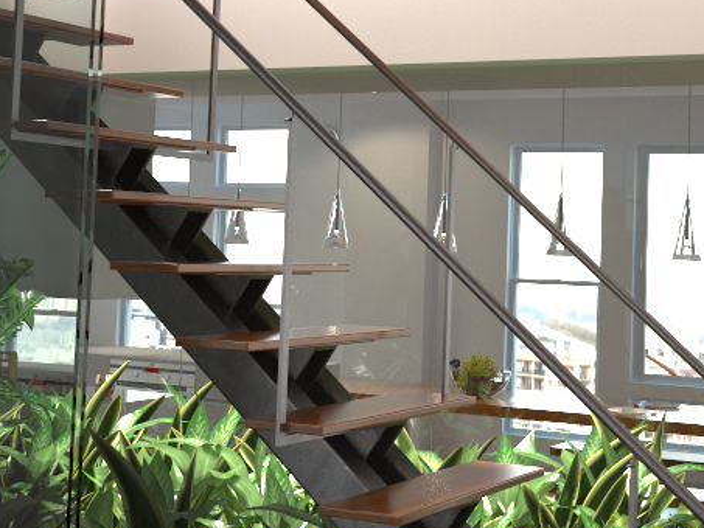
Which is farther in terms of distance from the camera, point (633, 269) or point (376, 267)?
point (376, 267)

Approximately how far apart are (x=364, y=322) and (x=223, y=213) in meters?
0.82

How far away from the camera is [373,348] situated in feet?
18.0

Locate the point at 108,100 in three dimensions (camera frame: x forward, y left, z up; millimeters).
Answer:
(6165, 1080, 730)

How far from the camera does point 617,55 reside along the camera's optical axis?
481 cm

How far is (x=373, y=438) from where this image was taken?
3296mm

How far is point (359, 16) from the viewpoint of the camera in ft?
17.5

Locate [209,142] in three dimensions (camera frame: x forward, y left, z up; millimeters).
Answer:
(3923, 403, 347)

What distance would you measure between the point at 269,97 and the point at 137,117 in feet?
2.27

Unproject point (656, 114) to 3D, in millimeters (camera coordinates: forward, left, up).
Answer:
(4884, -1097, 539)

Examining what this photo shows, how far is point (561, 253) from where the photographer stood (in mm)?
5070

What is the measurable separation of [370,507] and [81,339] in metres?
0.72

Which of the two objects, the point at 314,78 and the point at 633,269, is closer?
the point at 633,269

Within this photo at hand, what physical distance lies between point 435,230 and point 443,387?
1706 mm

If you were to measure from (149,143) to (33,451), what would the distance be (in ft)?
3.26

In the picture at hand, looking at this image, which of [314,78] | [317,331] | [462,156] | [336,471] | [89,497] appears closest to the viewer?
[336,471]

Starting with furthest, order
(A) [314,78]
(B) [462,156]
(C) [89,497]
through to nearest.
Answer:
(A) [314,78] → (B) [462,156] → (C) [89,497]

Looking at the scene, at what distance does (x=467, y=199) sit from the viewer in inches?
207

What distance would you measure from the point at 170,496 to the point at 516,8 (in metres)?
2.20

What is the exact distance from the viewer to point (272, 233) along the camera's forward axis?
5716mm

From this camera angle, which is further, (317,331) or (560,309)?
(560,309)

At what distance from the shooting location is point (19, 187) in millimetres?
3088

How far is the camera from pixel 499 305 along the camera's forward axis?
2.75 meters
